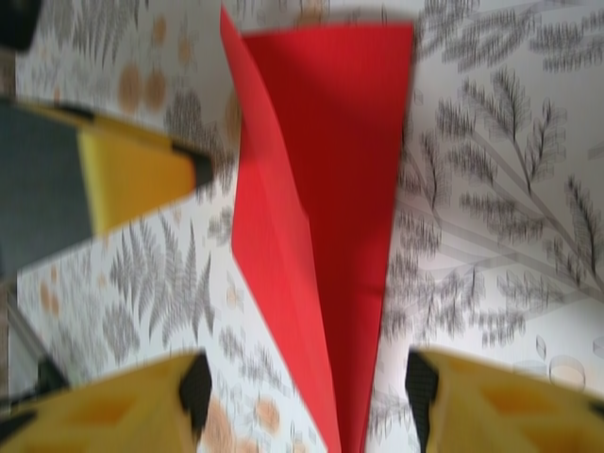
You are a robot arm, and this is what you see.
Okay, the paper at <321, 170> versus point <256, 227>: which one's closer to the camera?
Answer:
paper at <321, 170>
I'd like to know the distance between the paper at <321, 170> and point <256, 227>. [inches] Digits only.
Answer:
2.3
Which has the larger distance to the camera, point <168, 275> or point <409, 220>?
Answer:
point <168, 275>
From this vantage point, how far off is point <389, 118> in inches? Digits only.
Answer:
5.5
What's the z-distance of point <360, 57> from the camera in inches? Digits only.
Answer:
5.6
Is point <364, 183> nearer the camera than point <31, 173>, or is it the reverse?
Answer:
point <31, 173>
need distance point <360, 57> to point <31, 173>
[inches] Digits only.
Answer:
4.8
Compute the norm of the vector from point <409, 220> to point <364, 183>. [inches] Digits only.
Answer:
0.9
